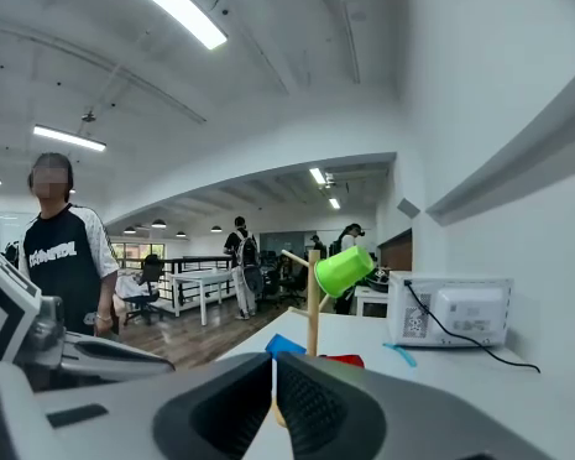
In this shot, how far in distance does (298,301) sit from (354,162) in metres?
3.12

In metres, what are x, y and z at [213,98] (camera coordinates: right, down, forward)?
(-1.095, -2.073, 2.508)

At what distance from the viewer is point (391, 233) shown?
139.89 inches

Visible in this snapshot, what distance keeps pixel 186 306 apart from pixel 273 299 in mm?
1838

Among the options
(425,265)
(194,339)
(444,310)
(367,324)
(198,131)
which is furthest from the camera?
(198,131)

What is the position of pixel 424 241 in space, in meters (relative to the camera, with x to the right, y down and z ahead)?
(1.257, 0.073, 1.512)

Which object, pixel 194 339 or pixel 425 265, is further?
pixel 194 339

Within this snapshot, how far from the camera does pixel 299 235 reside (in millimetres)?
5345

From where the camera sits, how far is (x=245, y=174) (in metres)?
2.46

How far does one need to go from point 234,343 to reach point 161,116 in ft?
12.53

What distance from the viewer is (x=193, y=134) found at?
2938 millimetres

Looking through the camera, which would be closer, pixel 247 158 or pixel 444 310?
pixel 444 310

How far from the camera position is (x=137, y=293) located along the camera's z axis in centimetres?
220.3

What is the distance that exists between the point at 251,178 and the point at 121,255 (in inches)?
186.29

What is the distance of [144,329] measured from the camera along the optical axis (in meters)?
2.00

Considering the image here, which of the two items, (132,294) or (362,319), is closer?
(362,319)

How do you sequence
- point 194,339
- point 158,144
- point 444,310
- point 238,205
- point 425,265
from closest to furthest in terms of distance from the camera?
point 444,310 → point 425,265 → point 194,339 → point 158,144 → point 238,205

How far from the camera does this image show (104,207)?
4213mm

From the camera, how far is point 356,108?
200.6cm

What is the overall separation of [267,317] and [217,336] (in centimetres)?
108.1

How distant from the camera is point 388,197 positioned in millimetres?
3736

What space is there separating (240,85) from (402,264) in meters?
3.88

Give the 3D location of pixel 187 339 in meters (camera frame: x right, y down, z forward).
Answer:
(-1.265, 1.358, 1.894)
